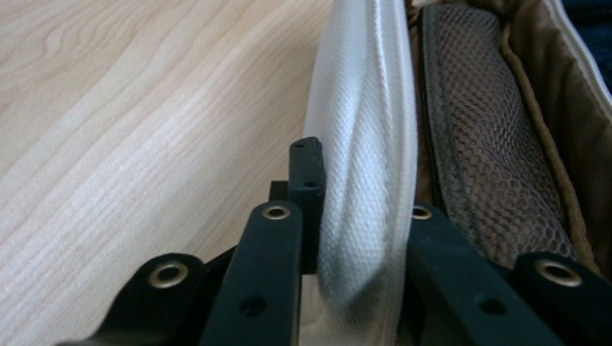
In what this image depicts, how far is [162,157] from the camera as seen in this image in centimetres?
16.3

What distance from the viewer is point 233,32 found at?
223mm

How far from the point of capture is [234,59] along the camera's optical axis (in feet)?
0.691

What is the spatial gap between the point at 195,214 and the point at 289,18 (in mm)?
178

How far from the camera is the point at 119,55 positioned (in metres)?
0.186

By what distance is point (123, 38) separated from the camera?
7.60 inches

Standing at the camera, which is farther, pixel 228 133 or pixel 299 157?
pixel 228 133

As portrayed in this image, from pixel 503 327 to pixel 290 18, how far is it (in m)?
0.255

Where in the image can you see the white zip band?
(365, 166)

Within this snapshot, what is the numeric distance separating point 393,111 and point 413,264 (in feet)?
0.134

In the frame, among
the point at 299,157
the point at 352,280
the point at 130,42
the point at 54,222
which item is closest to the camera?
the point at 352,280

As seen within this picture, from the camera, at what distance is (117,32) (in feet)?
0.635

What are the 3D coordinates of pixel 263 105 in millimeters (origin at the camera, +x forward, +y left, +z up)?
(199, 27, 43)

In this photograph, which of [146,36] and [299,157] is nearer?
[299,157]

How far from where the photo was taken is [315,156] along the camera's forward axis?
99mm

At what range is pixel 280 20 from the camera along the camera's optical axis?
0.245m

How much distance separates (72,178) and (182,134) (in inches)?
2.15

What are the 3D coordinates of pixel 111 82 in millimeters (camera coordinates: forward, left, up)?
(176, 110, 51)
